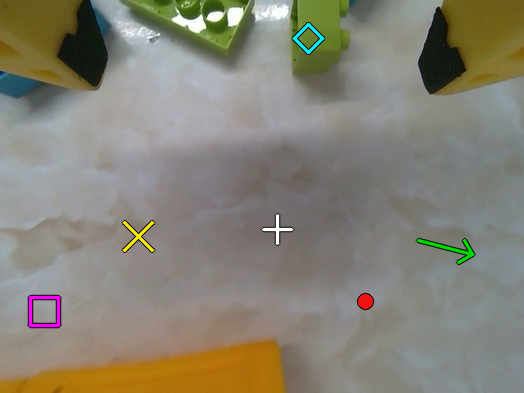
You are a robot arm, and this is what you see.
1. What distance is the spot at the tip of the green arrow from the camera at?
The depth is 18.4 cm.
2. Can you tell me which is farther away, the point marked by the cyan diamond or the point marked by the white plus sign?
The point marked by the white plus sign is more distant.
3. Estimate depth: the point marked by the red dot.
18.3 cm from the camera.
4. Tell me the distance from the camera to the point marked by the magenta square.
17.8 cm from the camera.
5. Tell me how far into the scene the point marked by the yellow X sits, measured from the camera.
It's about 17.8 cm away.
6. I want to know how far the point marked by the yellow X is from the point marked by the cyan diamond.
Roughly 13.5 cm.
